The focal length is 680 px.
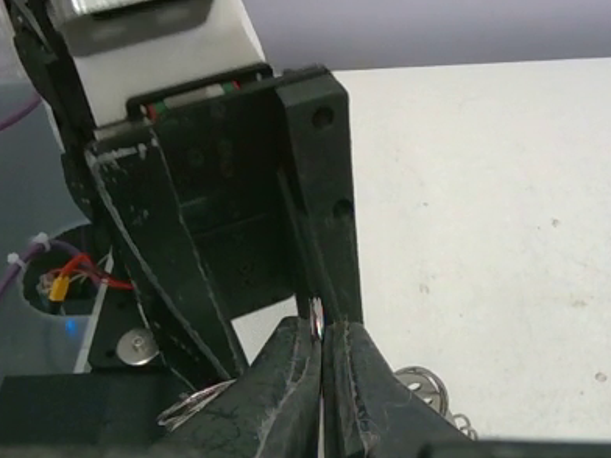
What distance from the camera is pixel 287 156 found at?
0.718 ft

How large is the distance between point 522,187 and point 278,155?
35.9 cm

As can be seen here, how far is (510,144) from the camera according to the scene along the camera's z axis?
0.57 meters

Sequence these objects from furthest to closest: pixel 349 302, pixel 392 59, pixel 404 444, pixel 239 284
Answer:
pixel 392 59, pixel 239 284, pixel 349 302, pixel 404 444

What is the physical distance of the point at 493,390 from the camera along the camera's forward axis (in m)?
0.41

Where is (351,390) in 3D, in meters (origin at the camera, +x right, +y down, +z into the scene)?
(0.007, 0.025, 0.103)

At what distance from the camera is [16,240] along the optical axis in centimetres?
53.4

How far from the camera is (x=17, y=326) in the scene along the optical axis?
0.47m

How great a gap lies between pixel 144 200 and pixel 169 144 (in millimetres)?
19

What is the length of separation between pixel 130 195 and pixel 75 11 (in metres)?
0.06

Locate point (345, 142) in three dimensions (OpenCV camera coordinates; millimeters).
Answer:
(13, -28, 221)

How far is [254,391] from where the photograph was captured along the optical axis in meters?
0.10

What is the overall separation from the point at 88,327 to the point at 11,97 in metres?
0.32

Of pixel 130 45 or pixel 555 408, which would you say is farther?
pixel 555 408

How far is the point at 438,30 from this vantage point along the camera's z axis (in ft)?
2.27

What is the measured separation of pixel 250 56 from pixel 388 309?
0.28 meters

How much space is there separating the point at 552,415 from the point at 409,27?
43.7cm

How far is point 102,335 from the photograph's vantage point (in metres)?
0.45

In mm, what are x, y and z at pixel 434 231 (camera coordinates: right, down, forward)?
(97, 2, 508)

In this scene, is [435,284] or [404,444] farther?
[435,284]

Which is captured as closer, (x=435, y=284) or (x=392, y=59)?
(x=435, y=284)

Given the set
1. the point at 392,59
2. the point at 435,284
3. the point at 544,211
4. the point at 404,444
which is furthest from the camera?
the point at 392,59

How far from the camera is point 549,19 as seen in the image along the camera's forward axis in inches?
26.75
